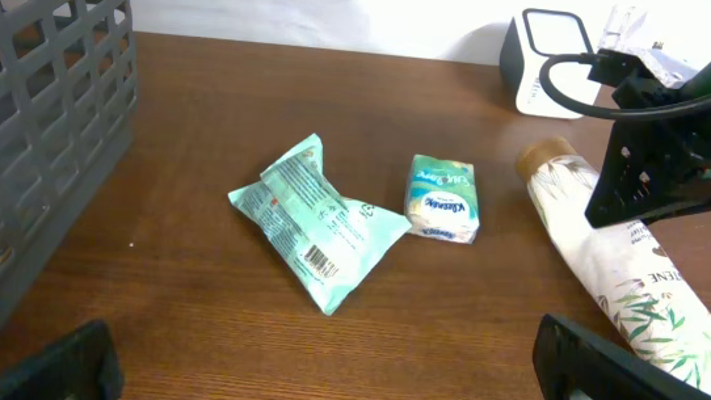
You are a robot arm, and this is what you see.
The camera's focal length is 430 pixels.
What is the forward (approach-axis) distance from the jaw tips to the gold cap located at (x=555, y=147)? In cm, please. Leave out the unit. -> 24.5
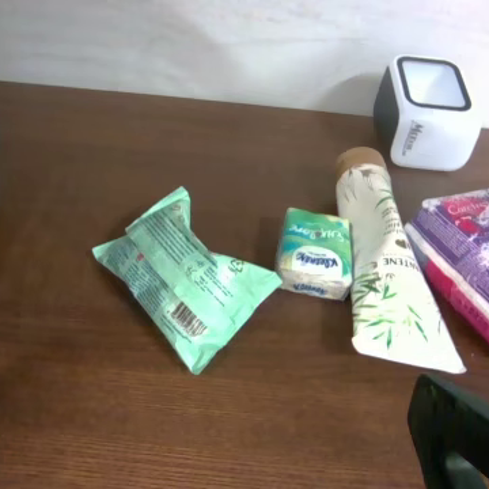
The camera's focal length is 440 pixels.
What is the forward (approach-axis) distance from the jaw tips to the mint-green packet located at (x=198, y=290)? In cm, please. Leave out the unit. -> 16.3
